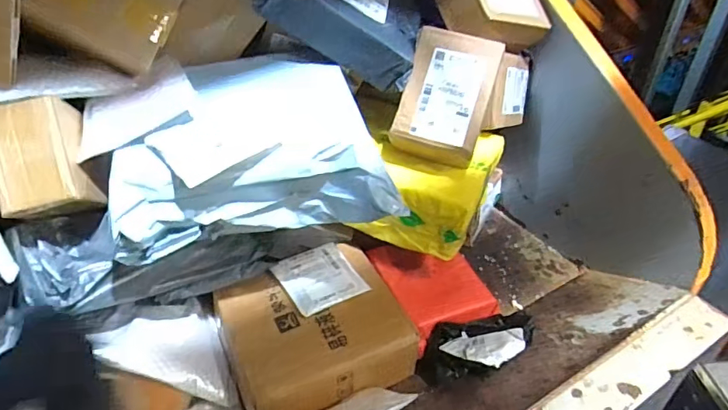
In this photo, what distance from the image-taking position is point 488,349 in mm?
688

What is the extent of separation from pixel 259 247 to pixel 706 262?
0.70 metres

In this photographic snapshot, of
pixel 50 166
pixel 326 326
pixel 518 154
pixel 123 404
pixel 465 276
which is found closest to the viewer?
pixel 50 166

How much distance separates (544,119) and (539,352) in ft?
1.39

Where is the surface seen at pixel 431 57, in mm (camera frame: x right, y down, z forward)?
(95, -206, 695)

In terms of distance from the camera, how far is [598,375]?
0.65 meters

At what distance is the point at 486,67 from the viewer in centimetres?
68.5

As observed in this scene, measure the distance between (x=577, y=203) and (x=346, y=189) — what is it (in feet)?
1.72

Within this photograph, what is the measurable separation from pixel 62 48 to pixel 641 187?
0.84m

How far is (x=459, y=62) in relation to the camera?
0.69 metres

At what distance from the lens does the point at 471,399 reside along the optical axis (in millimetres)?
651

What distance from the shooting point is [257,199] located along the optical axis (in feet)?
1.91

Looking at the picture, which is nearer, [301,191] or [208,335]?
[301,191]

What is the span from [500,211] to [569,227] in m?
0.16

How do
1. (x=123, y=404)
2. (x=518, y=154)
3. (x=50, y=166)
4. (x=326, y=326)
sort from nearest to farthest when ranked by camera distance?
(x=50, y=166) → (x=123, y=404) → (x=326, y=326) → (x=518, y=154)

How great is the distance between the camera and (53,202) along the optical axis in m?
0.52

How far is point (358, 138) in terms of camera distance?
1.933 ft

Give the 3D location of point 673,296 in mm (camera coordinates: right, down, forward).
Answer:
(484, 143, 774)

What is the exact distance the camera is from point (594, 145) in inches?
32.93

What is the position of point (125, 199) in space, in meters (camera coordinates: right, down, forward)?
(-0.259, -0.005, 0.537)

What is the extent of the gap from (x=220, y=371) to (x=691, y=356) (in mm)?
643

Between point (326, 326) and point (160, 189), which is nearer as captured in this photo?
point (160, 189)

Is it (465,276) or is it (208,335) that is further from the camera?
(465,276)
